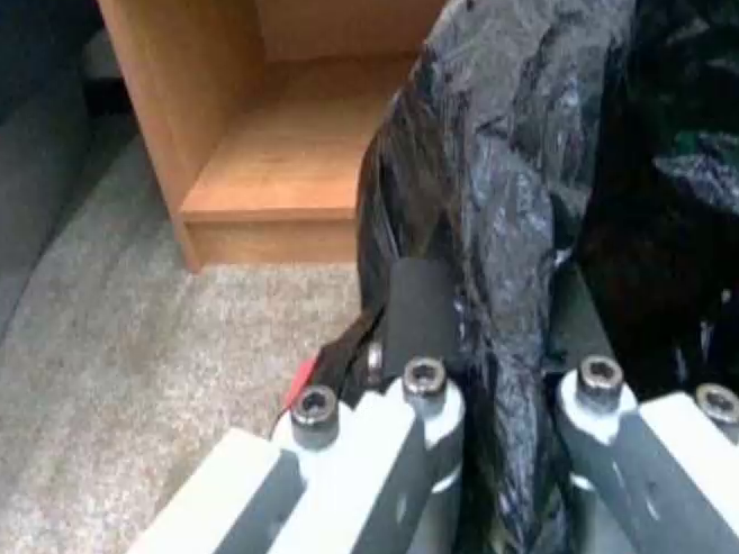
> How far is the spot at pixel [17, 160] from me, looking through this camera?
roughly 70.6 cm
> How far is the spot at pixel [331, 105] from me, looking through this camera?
roughly 74.7 cm
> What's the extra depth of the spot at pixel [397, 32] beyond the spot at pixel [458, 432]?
roughly 71.9 cm
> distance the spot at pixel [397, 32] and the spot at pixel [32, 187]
roughly 50.8 cm
